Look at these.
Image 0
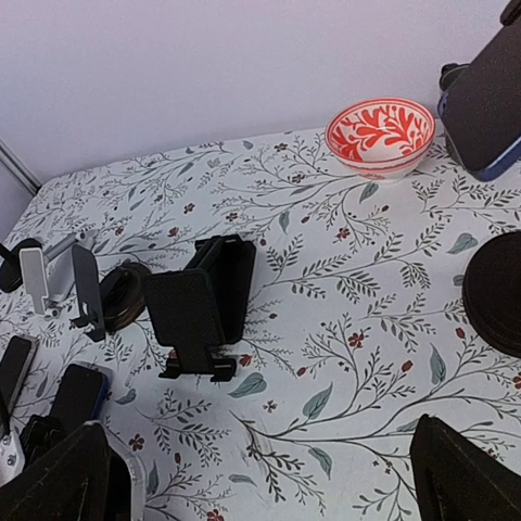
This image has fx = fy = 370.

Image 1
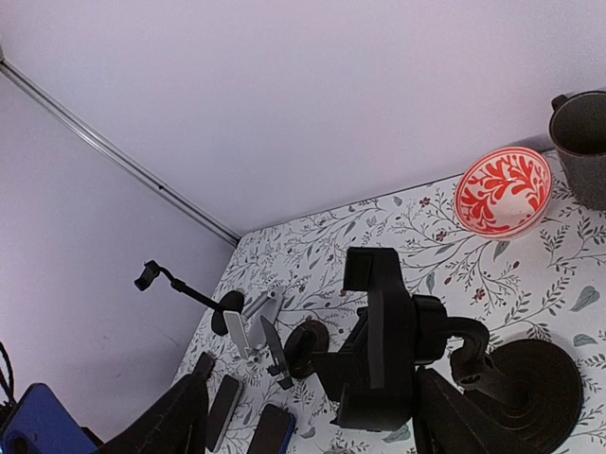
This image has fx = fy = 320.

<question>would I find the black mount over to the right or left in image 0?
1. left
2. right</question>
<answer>1</answer>
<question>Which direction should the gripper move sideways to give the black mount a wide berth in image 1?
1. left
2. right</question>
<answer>1</answer>
